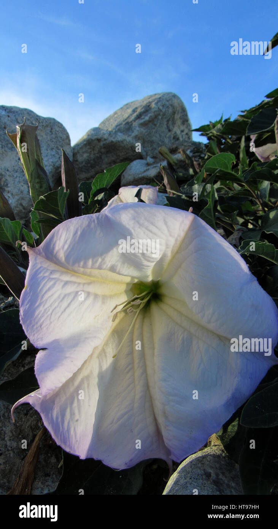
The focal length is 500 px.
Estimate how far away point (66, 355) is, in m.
0.39
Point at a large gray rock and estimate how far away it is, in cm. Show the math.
Pixel: (153, 123)
Edges: (103, 120), (191, 126)
Apparent size = √((191 − 103)² + (126 − 120)²) = 88 px
Physical size ≈ 31.5 cm
Distance = focal length × physical size / apparent size = 500 × 31.5 / 88 = 179.0 cm
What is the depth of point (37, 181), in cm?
56.4
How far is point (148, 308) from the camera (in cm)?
44.0
